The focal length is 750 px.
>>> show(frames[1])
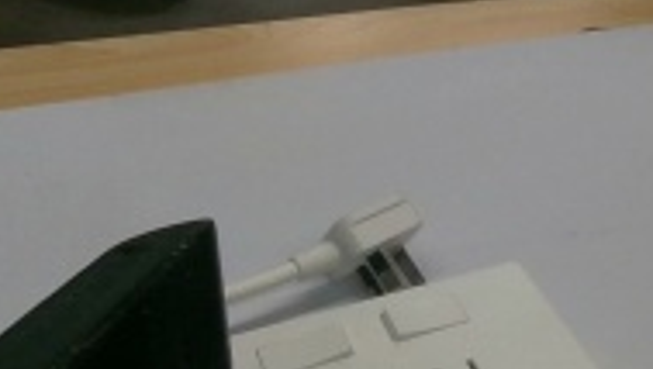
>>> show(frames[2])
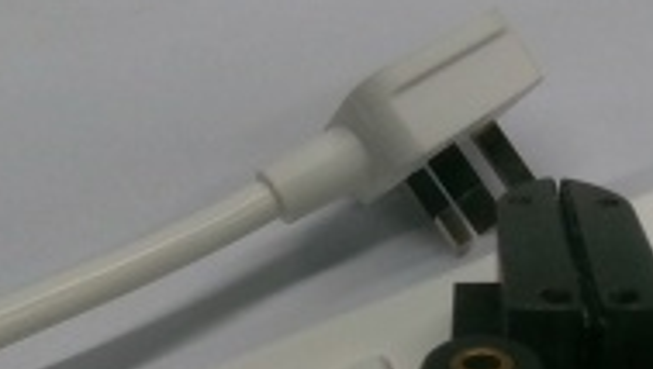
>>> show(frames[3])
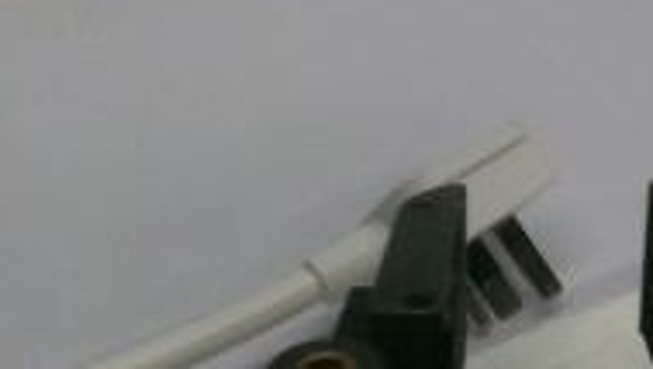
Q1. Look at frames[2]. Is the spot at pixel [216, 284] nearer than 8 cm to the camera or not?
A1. no

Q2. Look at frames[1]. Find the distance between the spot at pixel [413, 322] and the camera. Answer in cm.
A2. Its depth is about 26.3 cm.

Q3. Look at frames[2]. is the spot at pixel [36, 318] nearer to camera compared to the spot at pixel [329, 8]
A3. yes

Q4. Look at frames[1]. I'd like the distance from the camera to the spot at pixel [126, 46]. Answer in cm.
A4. Depth: 49.5 cm.

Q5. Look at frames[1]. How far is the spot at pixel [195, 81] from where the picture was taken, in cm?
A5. Estimated at 46.8 cm.

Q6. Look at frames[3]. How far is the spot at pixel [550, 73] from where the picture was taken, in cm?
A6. 21.6 cm.

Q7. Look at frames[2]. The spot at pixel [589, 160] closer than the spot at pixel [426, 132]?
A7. no

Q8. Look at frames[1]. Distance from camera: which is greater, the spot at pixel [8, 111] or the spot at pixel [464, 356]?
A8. The spot at pixel [8, 111], it's more distant.

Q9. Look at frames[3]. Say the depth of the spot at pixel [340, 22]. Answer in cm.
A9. 23.4 cm from the camera.

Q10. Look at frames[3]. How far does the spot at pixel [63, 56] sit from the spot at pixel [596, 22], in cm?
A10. 15.8 cm or so.

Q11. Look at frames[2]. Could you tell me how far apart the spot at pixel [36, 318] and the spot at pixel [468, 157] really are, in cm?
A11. Around 7.7 cm, point to point.

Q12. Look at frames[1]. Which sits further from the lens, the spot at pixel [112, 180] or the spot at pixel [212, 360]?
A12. The spot at pixel [112, 180], I'd say.

